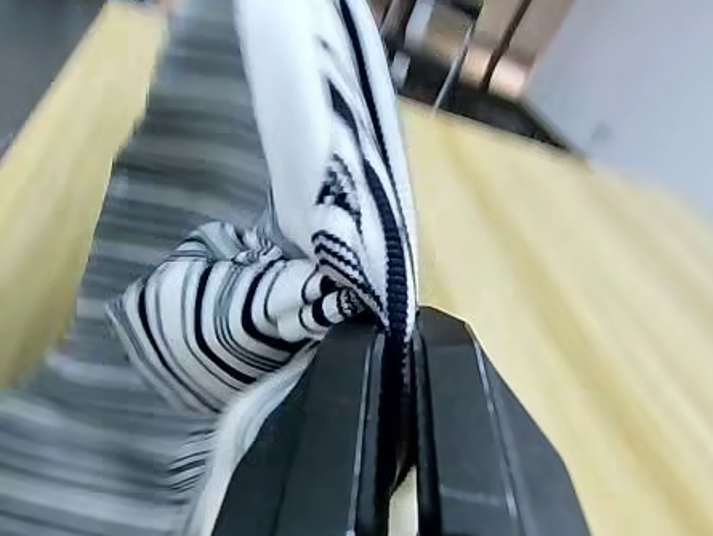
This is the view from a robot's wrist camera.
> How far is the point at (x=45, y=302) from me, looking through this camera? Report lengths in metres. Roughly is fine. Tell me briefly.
Looking through the camera, the point at (x=45, y=302) is about 0.32 m away.
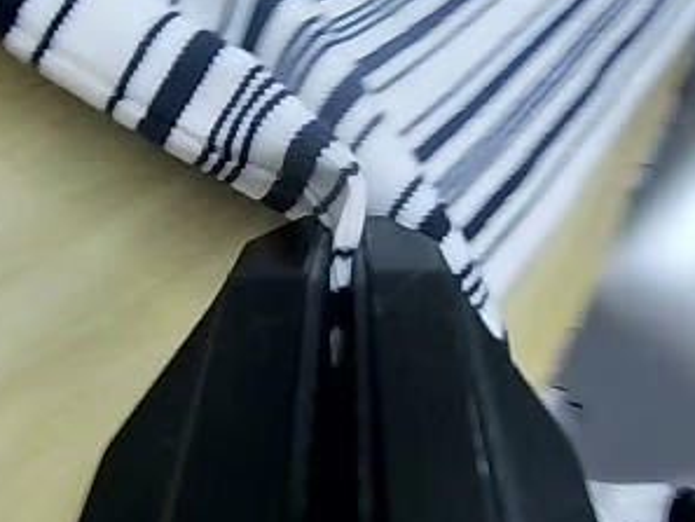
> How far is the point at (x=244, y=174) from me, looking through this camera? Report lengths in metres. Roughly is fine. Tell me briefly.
Looking through the camera, the point at (x=244, y=174) is about 0.11 m away.
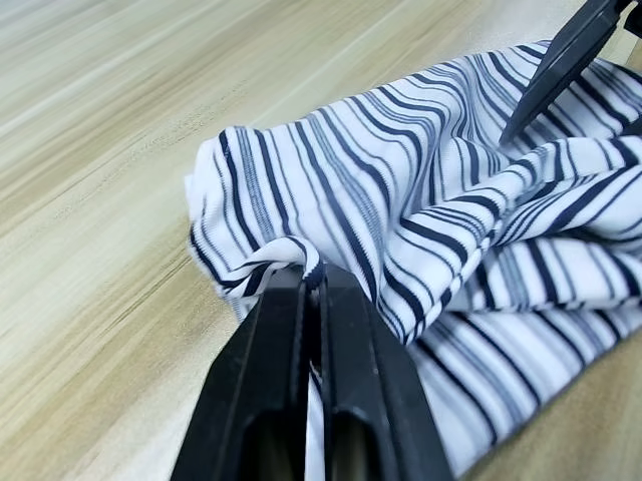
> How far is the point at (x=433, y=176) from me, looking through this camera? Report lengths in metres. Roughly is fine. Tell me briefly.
Looking through the camera, the point at (x=433, y=176) is about 0.14 m away.
